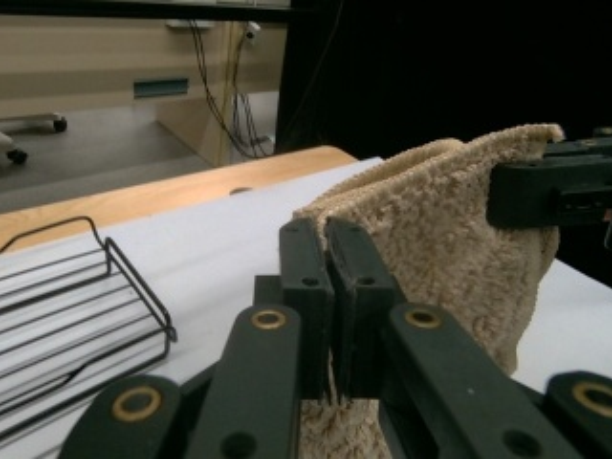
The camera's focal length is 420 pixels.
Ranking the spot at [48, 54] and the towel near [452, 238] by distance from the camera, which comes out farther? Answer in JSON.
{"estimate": "spot at [48, 54]"}
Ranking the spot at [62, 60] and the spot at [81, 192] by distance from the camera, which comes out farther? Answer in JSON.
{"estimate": "spot at [81, 192]"}
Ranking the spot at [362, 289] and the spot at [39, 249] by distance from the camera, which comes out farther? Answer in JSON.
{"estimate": "spot at [39, 249]"}
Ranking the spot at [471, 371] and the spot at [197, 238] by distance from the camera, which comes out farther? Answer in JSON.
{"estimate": "spot at [197, 238]"}
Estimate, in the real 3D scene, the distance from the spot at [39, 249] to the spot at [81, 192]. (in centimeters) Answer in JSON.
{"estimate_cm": 128}
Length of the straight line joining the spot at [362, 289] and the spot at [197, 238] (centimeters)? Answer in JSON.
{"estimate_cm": 38}
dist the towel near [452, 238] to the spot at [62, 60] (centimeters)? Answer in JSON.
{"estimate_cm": 143}
